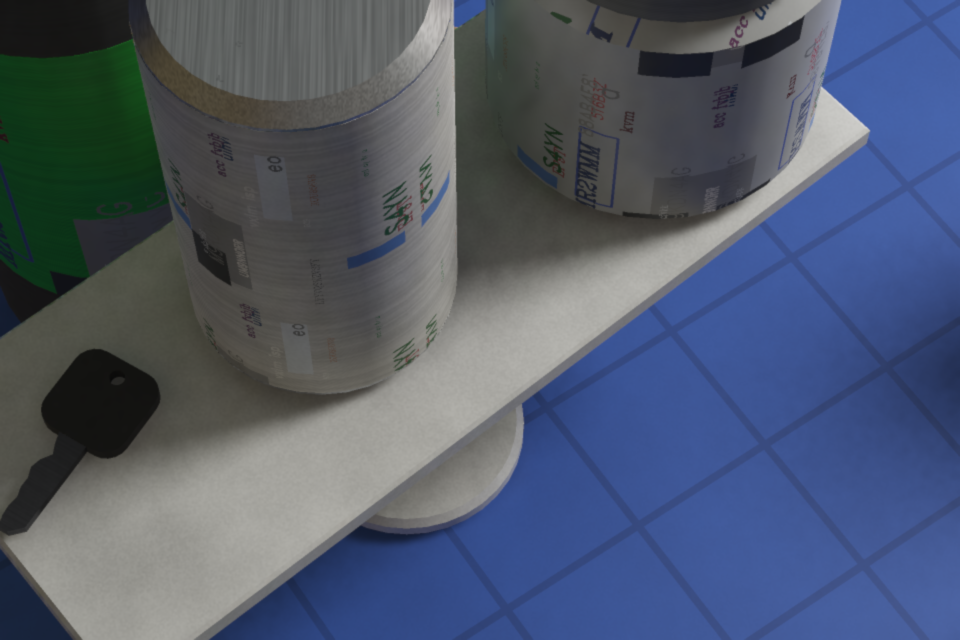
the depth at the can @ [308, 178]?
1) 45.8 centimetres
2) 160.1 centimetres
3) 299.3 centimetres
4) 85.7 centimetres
1
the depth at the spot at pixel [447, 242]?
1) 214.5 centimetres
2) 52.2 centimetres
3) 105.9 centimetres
2
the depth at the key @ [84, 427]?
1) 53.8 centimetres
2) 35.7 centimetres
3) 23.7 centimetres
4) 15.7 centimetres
1
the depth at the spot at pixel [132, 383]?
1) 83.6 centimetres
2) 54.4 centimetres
2
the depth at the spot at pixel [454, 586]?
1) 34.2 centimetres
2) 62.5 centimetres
2
